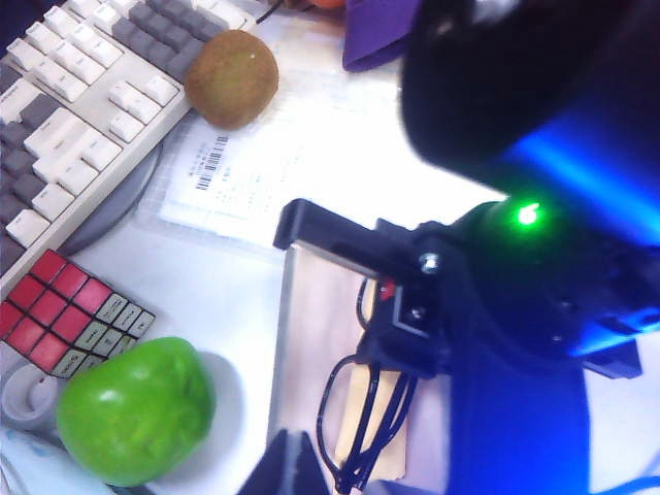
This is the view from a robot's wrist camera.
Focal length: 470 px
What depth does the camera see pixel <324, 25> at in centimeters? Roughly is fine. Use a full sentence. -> From the lens, pixel <324, 25> is about 40 cm away.
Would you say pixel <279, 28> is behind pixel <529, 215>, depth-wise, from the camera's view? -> yes
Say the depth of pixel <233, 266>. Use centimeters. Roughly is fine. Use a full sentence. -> The depth at pixel <233, 266> is 34 cm.
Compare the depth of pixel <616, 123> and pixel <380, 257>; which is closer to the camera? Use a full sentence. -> Comparing pixel <616, 123> and pixel <380, 257>, the smaller distance from the camera belongs to pixel <616, 123>.
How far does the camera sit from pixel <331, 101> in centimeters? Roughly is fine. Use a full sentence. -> By my estimate, pixel <331, 101> is 37 cm from the camera.
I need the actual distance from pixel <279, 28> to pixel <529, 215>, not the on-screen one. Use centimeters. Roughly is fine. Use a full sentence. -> distance from pixel <279, 28> to pixel <529, 215> is roughly 34 cm
